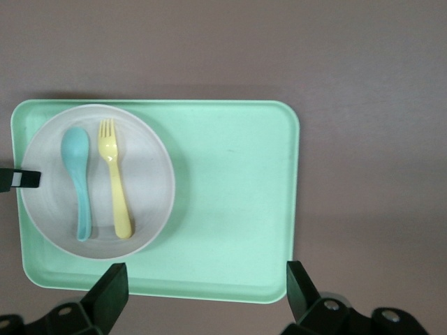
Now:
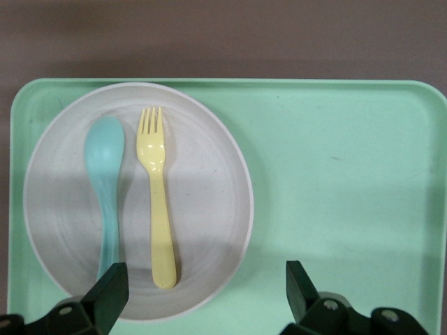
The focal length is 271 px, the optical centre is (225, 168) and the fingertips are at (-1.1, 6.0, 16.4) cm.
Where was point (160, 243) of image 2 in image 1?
[119, 210]
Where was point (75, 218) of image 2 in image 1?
[57, 197]
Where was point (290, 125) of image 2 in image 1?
[201, 129]
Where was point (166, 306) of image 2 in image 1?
[125, 249]
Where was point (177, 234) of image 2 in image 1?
[130, 202]
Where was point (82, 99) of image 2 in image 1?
[57, 116]
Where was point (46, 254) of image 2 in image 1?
[41, 224]
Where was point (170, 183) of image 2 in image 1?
[123, 169]
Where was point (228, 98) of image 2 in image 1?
[159, 112]
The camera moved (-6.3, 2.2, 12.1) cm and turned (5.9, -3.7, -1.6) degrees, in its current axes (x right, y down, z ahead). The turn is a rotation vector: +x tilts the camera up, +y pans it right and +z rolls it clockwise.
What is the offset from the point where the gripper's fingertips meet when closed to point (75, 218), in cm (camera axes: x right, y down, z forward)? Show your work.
Match in image 1: (57, 197)
Lens distortion: small
Corrected for the turn = (57, 197) rotated by (-5.9, 3.7, 1.6) degrees = (77, 220)
Parallax in x = 77 - 75 = 2 px, too small to triangulate
Depth: about 24.6 cm
Right of the camera: about -13.8 cm
Down from the camera: about 4.5 cm
From the fingertips = (right, down, depth) - fingertips = (-13.8, 4.5, 24.6) - (-1.1, 6.0, 16.4) = (-12.7, -1.5, 8.2) cm
Would closing now pinch that exact spot? no
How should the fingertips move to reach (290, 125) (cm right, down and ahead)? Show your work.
Match in image 1: (201, 129)
Lens distortion: small
Corrected for the turn = (201, 129) rotated by (-5.9, 3.7, 1.6) degrees = (219, 157)
Parallax in x = 219 - 290 = -71 px
Pixels from centre = 219 - 225 = -6 px
Depth = (focal length * move right - pixels from centre * move ahead) / parallax = (271 * (-6.3) - (-6) * 12.1) / (-71) = (-1707.3 - (-72.6)) / (-71) = -1634.7 / (-71) = 23.0 cm
Right of the camera = (x - centre x) * depth / focal length = (290 - 225) * 23.0 / 271 = 5.5 cm
Down from the camera = (y - centre y) * depth / focal length = (125 - 168) * 23.0 / 271 = -3.6 cm
From the fingertips = (right, down, depth) - fingertips = (5.5, -3.6, 23.0) - (-1.1, 6.0, 16.4) = (6.6, -9.6, 6.6) cm
Would closing now pinch that exact spot? no
